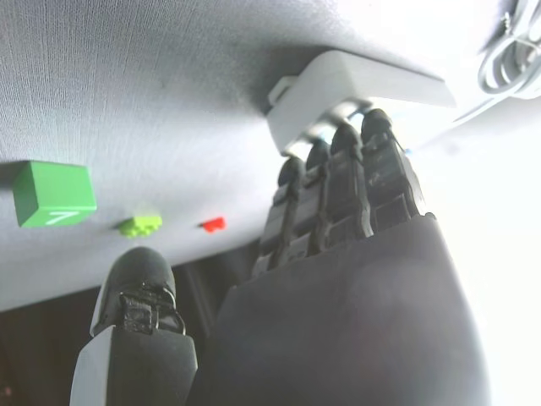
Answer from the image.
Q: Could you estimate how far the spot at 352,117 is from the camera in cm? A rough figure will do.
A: Roughly 14 centimetres.
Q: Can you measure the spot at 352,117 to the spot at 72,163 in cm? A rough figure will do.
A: The distance is about 15 centimetres.
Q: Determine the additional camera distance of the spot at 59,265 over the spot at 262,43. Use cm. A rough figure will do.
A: It's 21 centimetres deeper.
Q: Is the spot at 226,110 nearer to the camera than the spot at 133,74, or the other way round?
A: I'd say the spot at 133,74.
